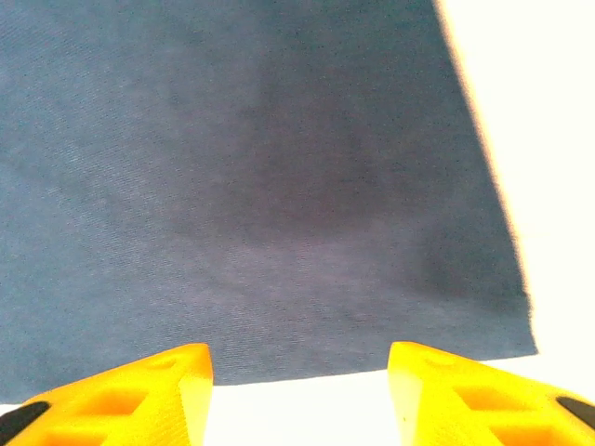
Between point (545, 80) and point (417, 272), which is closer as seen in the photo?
point (545, 80)

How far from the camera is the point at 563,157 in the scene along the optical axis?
0.091 meters

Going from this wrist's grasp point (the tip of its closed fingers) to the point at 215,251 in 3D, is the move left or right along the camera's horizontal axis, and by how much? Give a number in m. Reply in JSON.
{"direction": "left", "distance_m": 0.028}

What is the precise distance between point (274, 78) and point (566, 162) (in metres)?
0.078

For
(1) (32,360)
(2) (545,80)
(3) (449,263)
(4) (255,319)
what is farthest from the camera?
(1) (32,360)

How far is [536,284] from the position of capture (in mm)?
105

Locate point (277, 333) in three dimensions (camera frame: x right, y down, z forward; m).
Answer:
(-0.006, 0.039, 0.131)

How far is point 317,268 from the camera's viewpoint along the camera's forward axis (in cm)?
11.8

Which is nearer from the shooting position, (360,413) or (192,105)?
(192,105)

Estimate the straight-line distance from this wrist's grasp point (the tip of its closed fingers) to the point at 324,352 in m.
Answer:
0.040

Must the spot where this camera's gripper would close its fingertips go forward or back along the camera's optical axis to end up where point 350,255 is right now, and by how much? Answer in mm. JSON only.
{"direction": "forward", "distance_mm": 21}

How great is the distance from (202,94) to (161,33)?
19 millimetres

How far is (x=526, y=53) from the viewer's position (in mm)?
84

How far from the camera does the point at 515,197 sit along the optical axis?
3.83 inches

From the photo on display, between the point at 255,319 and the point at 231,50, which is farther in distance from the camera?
the point at 255,319

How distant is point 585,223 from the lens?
0.096 metres

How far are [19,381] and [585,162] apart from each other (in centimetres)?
23.7

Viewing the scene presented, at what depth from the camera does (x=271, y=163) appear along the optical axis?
0.350ft

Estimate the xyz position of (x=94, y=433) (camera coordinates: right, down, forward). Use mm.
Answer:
(-32, 34, 58)

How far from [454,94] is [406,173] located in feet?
0.074

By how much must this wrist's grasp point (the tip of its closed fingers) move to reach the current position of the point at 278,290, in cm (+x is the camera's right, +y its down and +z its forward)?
(-0.6, -1.3, 3.1)

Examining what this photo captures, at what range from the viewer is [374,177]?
0.103m

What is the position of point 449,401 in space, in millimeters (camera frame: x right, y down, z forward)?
(27, 30, 62)

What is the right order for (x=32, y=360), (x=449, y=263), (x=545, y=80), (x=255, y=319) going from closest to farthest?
(x=545, y=80) → (x=449, y=263) → (x=255, y=319) → (x=32, y=360)

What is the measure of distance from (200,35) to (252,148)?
0.106ft

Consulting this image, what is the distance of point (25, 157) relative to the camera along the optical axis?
123 millimetres
